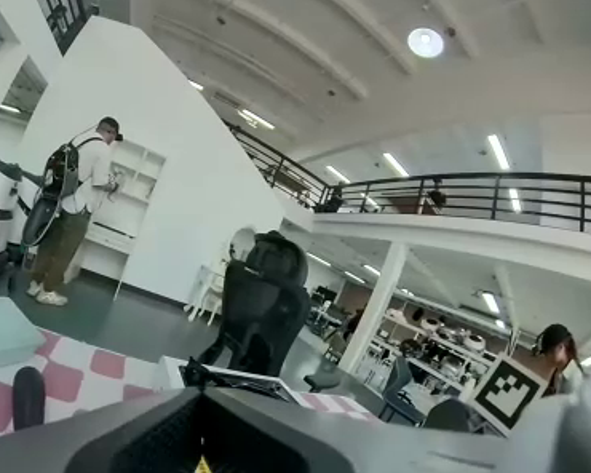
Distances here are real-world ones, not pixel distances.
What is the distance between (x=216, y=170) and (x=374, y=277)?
4779 millimetres

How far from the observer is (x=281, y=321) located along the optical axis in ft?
2.838

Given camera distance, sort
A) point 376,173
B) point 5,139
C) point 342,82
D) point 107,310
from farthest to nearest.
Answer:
point 376,173 → point 342,82 → point 5,139 → point 107,310

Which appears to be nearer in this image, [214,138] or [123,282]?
[123,282]

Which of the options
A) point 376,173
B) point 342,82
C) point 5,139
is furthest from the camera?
point 376,173

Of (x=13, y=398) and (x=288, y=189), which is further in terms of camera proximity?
(x=288, y=189)

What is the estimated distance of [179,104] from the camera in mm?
2872

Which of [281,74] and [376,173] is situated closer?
[281,74]

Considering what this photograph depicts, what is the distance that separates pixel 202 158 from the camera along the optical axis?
3.118 metres

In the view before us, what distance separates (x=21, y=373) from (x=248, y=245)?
3.593 meters

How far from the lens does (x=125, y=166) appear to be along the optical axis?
2.449 m

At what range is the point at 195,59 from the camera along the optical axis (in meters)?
5.671

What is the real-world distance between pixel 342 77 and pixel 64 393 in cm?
693.3

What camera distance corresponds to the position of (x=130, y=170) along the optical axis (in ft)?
8.164

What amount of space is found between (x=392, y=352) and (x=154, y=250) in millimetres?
3952

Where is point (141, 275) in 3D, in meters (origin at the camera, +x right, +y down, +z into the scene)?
(-1.973, 0.482, 2.658)

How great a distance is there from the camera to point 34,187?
1593 millimetres

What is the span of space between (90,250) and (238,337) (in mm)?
2615

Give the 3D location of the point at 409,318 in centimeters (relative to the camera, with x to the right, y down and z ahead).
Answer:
(195.6, 127.7, 400.5)

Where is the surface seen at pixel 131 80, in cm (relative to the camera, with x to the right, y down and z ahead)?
(-191.7, -218.2, 244.9)

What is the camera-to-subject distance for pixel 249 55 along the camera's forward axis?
5.501 metres

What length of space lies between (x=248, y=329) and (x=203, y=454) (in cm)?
96.7

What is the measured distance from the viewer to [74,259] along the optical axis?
1926 millimetres
